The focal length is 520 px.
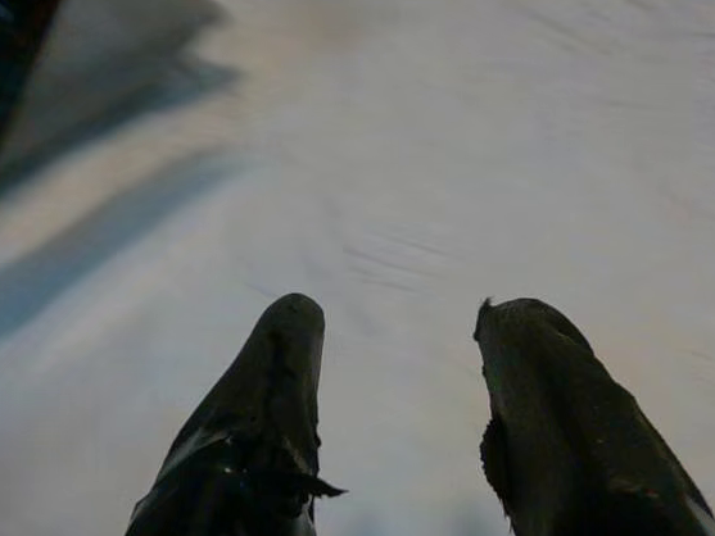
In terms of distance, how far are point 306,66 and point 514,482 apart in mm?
457

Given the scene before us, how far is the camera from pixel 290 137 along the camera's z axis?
396 mm

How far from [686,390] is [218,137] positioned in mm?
342

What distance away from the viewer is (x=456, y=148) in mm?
388

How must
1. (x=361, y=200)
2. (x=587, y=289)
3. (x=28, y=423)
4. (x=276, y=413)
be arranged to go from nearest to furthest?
(x=276, y=413), (x=28, y=423), (x=587, y=289), (x=361, y=200)

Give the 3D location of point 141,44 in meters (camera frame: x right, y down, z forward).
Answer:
(-0.151, -0.156, 0.364)

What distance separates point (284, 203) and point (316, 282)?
7.2cm

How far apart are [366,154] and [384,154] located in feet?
0.04

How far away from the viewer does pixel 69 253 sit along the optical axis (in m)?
0.31

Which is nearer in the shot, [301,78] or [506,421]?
[506,421]

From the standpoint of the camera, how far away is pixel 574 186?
356 millimetres

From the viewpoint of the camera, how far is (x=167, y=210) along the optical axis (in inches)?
13.09

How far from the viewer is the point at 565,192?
0.35m

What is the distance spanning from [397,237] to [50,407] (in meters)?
0.21

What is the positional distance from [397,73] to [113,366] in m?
0.34

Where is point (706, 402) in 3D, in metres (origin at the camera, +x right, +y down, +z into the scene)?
(0.167, 0.064, 0.244)

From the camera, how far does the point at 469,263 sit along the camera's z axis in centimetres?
30.7

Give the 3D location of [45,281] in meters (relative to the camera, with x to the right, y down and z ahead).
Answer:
(-0.179, 0.008, 0.297)

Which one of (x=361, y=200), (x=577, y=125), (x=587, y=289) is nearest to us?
(x=587, y=289)

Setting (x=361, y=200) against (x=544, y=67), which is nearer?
(x=361, y=200)

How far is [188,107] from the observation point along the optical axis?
424 mm

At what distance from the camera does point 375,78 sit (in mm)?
460

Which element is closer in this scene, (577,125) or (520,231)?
(520,231)
